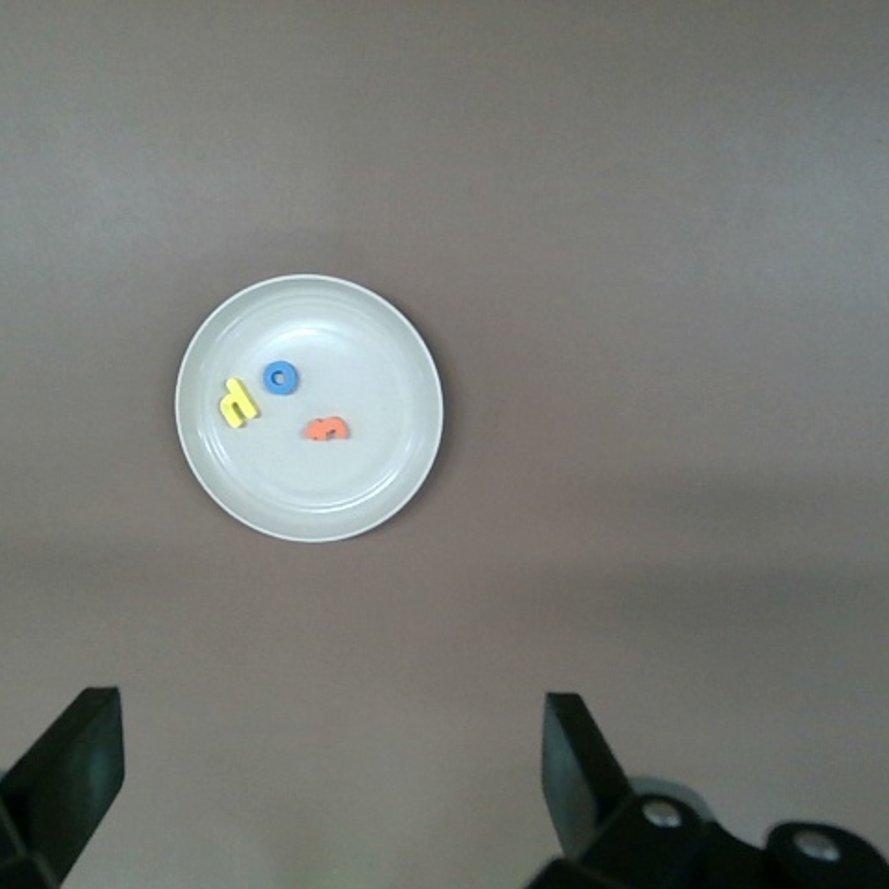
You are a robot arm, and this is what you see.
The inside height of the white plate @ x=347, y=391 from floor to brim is 19mm.
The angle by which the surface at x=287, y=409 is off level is 2°.
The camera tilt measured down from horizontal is 79°.
